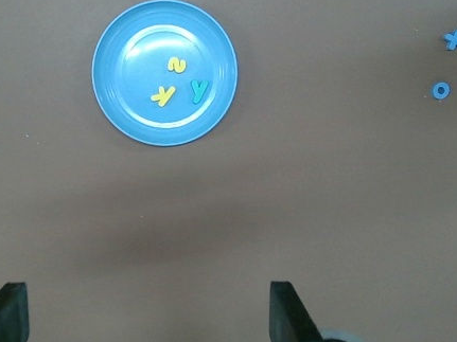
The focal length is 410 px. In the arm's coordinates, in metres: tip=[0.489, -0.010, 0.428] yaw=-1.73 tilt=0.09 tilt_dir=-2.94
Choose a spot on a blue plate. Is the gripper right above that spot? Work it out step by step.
Blue plate: pixel (164, 61)
Going straight down, the gripper lands at: (159, 128)
Offset right in the image ~ 0.010 m
Offset up in the image ~ 0.093 m
Image right, in the arm's axes = (cos(yaw), sin(yaw)) = (cos(-1.73), sin(-1.73)) = (-0.159, -0.987)
Image up, in the arm's axes = (-sin(yaw), cos(yaw)) = (0.987, -0.159)
Move = offset right * image right + offset up * image up = 0.010 * (-0.159, -0.987) + 0.093 * (0.987, -0.159) = (0.090, -0.025) m
Goal = tip + move = (0.489, -0.010) + (0.090, -0.025) = (0.579, -0.035) m
Length of the move = sqrt(0.090**2 + (-0.025)**2) = 0.093 m
Lined up (within 0.02 m)? 0.093 >= 0.02, so no
